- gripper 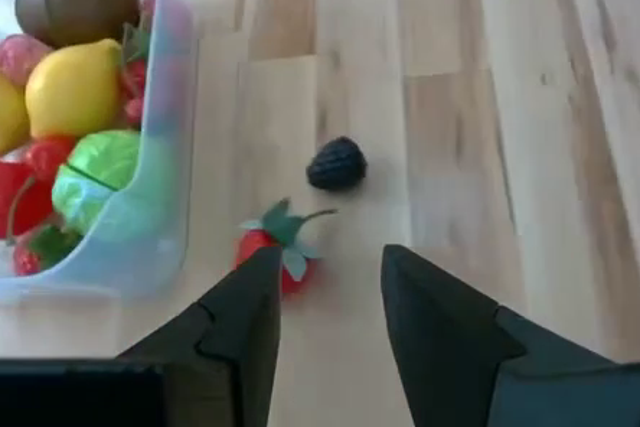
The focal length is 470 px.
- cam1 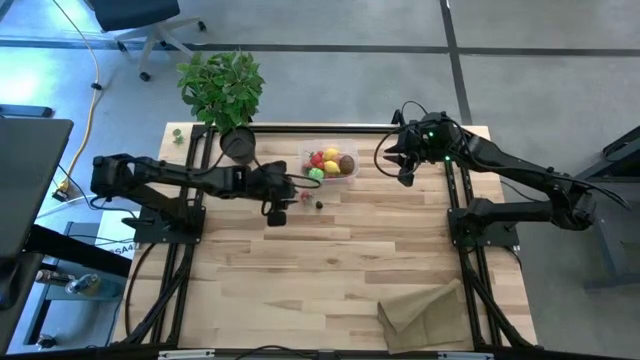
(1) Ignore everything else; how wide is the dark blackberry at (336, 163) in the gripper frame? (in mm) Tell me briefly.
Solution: Around 22 millimeters, I'd say.
